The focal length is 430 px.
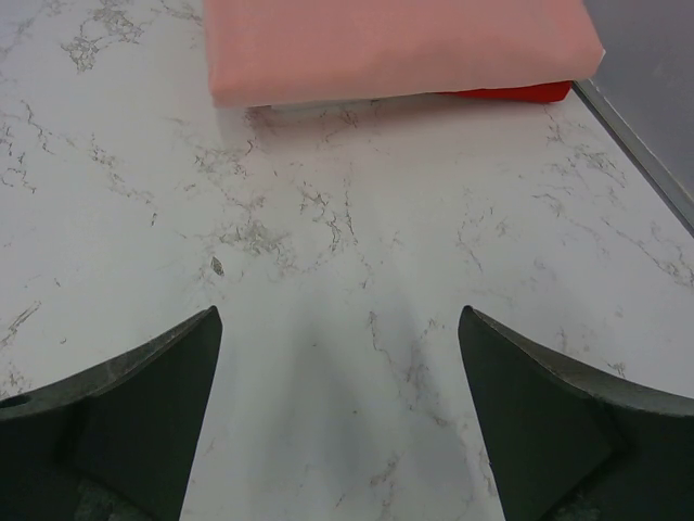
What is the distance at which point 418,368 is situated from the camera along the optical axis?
209mm

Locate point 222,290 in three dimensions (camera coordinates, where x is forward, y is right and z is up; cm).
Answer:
(23.1, -6.6, -1.6)

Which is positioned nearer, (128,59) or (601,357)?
(601,357)

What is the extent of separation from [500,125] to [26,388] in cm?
32.3

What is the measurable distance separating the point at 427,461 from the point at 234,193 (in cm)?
18.6

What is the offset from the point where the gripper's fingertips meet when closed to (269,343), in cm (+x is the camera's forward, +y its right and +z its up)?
(6.6, -3.6, -2.1)

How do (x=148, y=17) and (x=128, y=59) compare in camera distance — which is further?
(x=148, y=17)

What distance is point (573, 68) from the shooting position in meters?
0.264

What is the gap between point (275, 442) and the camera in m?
0.190

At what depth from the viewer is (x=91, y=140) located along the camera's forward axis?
0.954 ft

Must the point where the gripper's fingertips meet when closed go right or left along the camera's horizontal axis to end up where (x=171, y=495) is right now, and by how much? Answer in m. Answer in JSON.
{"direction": "left", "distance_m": 0.042}

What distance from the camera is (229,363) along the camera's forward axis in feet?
0.687

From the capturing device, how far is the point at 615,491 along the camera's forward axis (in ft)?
0.219

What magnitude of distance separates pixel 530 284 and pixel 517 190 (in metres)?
0.068

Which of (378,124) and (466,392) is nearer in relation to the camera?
(466,392)

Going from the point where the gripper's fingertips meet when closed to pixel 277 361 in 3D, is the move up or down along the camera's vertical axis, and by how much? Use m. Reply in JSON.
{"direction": "down", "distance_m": 0.029}

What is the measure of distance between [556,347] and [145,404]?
19.5 cm

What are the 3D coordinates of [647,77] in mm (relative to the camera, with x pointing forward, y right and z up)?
(337, 243, 148)

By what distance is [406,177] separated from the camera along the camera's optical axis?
274mm

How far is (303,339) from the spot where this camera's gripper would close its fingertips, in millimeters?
73

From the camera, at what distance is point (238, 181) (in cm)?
27.2

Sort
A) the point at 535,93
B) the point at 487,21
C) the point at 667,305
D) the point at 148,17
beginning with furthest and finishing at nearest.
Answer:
the point at 148,17
the point at 535,93
the point at 487,21
the point at 667,305

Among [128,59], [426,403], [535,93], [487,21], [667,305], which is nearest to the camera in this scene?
[426,403]

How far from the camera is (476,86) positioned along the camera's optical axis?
10.52 inches

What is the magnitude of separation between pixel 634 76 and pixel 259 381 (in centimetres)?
38.1

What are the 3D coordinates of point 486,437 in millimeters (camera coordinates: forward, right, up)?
(126, 42, -53)

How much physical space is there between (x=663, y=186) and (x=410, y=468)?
24.3cm
